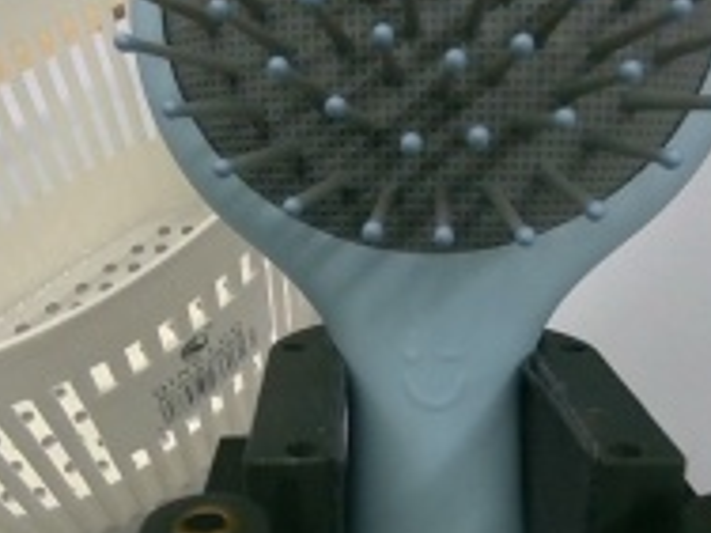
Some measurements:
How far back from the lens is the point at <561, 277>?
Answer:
Approx. 9.0 cm.
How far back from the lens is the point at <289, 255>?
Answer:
Approx. 9.0 cm.
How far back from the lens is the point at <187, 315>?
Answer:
Approx. 17.3 cm.
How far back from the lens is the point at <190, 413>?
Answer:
Approx. 20.3 cm.
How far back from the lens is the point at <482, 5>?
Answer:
Approx. 8.1 cm.
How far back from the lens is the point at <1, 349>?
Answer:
Approx. 14.4 cm.
